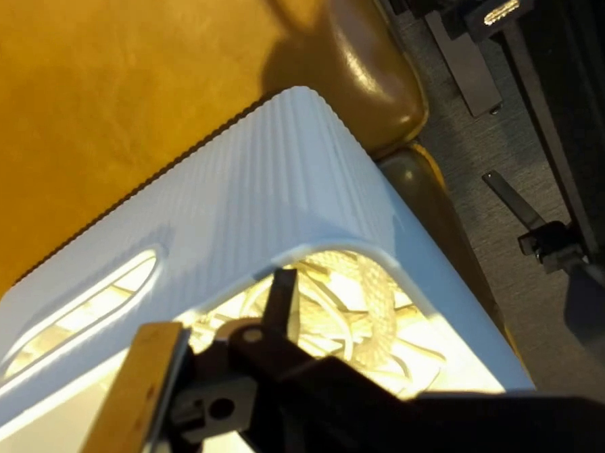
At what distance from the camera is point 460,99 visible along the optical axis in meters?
1.071

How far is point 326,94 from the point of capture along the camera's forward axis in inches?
12.15

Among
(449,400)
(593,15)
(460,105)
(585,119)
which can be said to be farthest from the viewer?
(460,105)

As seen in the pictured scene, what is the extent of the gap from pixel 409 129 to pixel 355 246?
0.191 metres

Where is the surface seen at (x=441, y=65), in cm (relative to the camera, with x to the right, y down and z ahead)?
(29.1, -33.8, 102.4)

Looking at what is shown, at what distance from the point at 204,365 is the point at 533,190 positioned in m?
1.260

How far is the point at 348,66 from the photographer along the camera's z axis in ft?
0.984

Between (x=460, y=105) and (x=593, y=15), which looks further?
(x=460, y=105)

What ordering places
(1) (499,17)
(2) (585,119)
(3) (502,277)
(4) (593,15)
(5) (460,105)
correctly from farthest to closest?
1. (3) (502,277)
2. (5) (460,105)
3. (2) (585,119)
4. (4) (593,15)
5. (1) (499,17)

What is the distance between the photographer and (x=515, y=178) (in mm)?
1189

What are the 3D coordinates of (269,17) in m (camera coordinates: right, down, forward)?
(-0.019, -0.120, 0.289)

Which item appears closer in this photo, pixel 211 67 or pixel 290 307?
pixel 290 307

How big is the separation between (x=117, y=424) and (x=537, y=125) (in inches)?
12.79

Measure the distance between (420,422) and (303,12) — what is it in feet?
0.860

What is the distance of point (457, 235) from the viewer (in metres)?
0.393

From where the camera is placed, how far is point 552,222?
45.6 centimetres

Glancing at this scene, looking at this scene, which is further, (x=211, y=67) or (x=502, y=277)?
(x=502, y=277)

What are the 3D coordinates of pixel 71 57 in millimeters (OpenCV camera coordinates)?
(-132, -97, 300)

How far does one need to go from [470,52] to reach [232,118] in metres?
0.782

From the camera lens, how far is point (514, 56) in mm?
299

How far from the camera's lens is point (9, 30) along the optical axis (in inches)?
11.51

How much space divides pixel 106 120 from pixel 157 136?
0.030m

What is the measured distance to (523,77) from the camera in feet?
1.004
